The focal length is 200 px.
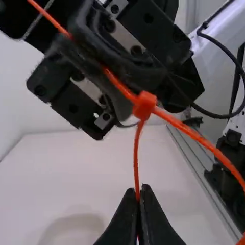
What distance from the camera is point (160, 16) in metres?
0.135

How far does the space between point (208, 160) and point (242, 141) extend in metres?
0.257

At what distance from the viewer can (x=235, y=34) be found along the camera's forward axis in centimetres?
27.1

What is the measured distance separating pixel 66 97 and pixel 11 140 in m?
0.866

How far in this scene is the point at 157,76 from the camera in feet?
0.394

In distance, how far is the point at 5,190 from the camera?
616 mm

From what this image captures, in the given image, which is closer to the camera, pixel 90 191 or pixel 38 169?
pixel 90 191

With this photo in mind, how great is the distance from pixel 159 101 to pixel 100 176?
1.537 ft

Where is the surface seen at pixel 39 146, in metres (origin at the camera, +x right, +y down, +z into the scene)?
(-0.346, 0.102, 0.860)

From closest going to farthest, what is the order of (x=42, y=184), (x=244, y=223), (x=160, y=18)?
(x=160, y=18)
(x=244, y=223)
(x=42, y=184)

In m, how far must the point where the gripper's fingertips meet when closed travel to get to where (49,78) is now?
0.097

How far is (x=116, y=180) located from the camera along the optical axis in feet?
2.015

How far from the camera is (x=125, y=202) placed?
2.96 inches

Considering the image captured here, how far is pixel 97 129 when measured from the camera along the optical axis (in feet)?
0.516

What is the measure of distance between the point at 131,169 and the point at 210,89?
0.557 meters

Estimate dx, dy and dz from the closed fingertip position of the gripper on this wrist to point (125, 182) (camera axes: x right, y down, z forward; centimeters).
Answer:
(0.1, 14.6, 51.1)

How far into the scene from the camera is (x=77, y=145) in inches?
33.52

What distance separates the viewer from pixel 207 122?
991 mm

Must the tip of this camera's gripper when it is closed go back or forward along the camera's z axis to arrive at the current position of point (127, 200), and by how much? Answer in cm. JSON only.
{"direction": "back", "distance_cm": 1.8}

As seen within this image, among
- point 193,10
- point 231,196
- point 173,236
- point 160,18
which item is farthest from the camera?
point 193,10

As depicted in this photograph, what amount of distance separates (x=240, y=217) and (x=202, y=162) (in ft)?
0.736

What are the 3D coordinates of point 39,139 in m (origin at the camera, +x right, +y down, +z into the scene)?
(-0.370, 0.077, 0.925)

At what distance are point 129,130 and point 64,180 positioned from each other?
40.9 cm

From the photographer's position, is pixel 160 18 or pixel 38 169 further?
pixel 38 169

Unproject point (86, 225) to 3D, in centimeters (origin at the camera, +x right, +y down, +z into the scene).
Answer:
(-8.2, 23.2, 45.2)

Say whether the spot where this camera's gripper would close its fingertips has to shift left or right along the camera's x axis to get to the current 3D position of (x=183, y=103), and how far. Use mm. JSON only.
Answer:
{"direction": "right", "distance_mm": 66}
